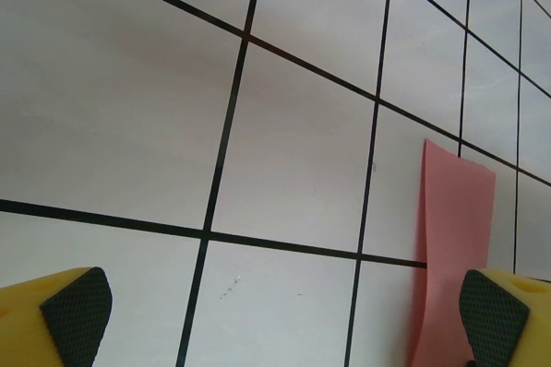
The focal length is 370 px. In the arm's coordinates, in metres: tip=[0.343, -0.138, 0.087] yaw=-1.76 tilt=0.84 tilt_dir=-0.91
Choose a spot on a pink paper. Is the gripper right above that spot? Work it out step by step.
Pink paper: pixel (457, 186)
Spot straight below the gripper: (176, 251)
Error right in the image ≈ 0.220 m
Error up in the image ≈ 0.033 m
Image right, in the arm's axes = (cos(yaw), sin(yaw)) = (cos(-1.76), sin(-1.76)) = (-0.188, -0.982)
Image up, in the arm's axes = (-sin(yaw), cos(yaw)) = (0.982, -0.188)
Move = error right × image right + error up × image up = 0.220 × (-0.188, -0.982) + 0.033 × (0.982, -0.188) = (-0.009, -0.222) m
Target = tip + move = (0.343, -0.138) + (-0.009, -0.222) = (0.334, -0.360) m
Length of the move = √((-0.009)² + (-0.222)²) = 0.222 m
Lined up (within 0.02 m)? 0.222 ≥ 0.02, so no
